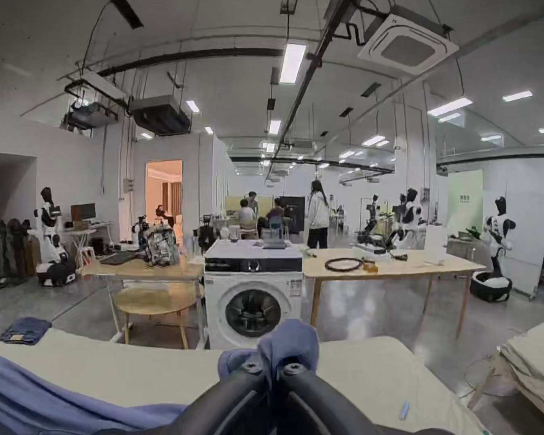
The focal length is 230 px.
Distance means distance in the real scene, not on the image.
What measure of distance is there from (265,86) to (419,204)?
6.067m

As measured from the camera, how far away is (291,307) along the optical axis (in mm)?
1334

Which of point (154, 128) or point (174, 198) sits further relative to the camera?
point (174, 198)

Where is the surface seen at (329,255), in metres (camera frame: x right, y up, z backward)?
(0.454, -0.298, -1.770)

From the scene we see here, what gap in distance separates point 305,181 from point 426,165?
4084 millimetres

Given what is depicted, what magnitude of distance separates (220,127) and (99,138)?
439.3 centimetres

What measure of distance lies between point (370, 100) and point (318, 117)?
2.154 meters

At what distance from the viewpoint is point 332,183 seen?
797.7 cm

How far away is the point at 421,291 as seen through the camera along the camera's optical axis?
294.1cm

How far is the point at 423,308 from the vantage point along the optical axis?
2175mm

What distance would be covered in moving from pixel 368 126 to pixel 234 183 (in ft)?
17.178

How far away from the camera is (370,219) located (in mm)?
6288

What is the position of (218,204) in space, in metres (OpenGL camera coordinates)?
(-1.605, 0.414, -6.851)

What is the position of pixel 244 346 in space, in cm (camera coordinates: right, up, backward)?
(-17.6, -80.6, -128.4)

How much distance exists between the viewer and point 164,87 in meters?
6.208

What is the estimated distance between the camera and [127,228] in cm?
546.5

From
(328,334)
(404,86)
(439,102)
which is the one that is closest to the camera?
(328,334)

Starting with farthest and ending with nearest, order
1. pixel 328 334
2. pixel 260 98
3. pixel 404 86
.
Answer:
pixel 260 98
pixel 404 86
pixel 328 334

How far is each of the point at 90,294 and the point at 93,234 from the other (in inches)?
111.80

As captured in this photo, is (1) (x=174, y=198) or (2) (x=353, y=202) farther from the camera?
(2) (x=353, y=202)

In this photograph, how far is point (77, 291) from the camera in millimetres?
2455

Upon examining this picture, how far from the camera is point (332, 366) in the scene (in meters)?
0.705

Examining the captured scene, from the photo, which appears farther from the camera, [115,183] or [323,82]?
[323,82]
